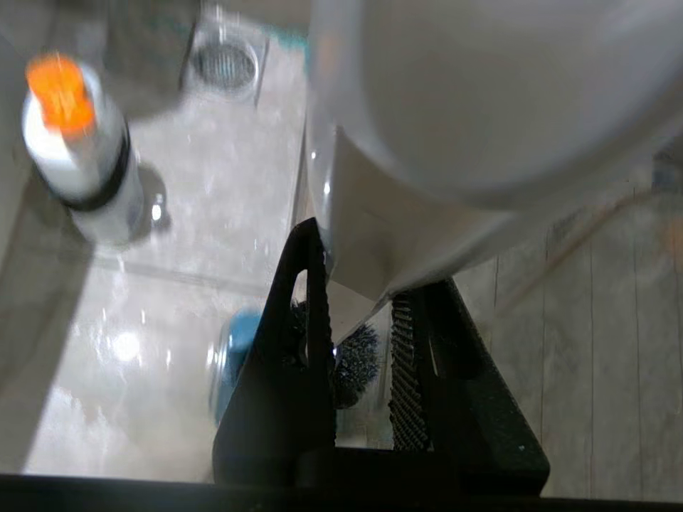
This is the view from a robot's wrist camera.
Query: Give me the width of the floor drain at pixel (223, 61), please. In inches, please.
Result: Probably around 3.2 inches.
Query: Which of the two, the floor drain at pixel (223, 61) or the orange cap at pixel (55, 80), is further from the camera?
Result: That's the floor drain.
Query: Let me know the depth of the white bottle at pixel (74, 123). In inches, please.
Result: That's 10.7 inches.
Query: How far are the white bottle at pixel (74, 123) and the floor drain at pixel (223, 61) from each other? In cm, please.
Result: Straight line: 38.5 centimetres.
